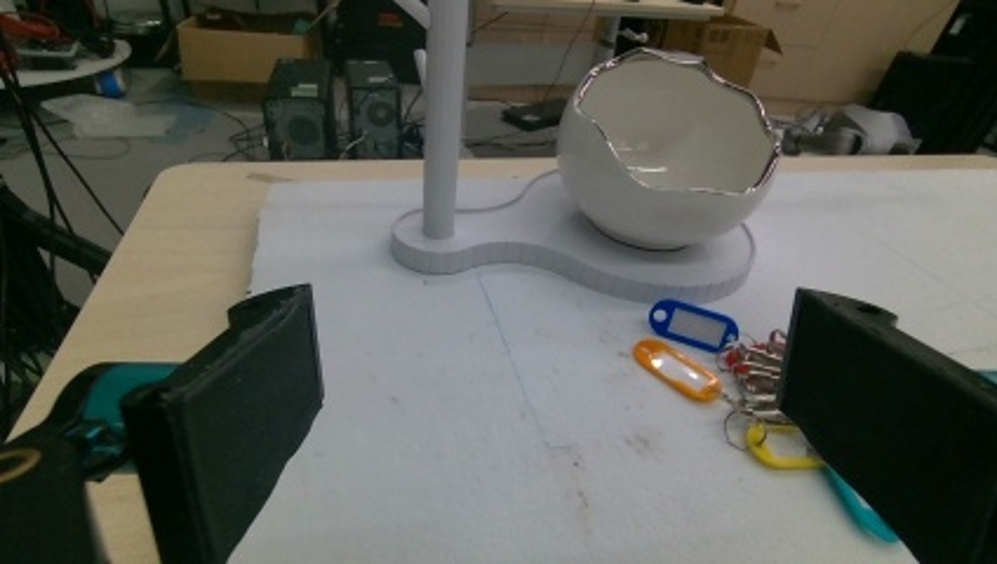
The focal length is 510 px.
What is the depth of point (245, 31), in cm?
221.8
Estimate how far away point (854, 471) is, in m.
0.08
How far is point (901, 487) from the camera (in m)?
0.07
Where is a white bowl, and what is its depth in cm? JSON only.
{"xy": [666, 137], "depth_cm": 37.0}
